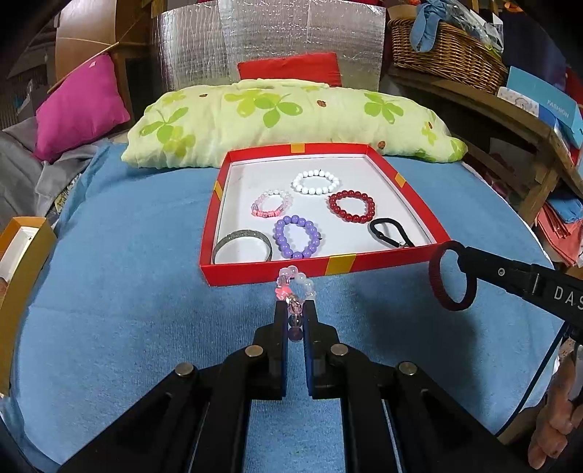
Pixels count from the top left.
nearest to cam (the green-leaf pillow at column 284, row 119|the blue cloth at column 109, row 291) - the blue cloth
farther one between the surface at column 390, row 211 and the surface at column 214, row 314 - the surface at column 390, row 211
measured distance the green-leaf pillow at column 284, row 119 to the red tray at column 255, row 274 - 30.7 cm
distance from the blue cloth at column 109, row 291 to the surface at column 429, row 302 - 35.6 cm
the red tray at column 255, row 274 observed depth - 20.0 cm
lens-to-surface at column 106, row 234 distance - 26.8 cm
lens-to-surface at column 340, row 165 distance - 36.6 cm
